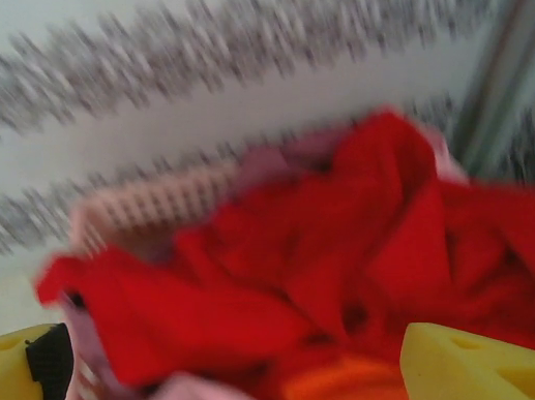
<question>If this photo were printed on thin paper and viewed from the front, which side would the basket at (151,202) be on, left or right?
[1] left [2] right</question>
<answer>[1]</answer>
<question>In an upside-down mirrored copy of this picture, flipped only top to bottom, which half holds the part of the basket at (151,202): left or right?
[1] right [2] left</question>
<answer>[2]</answer>
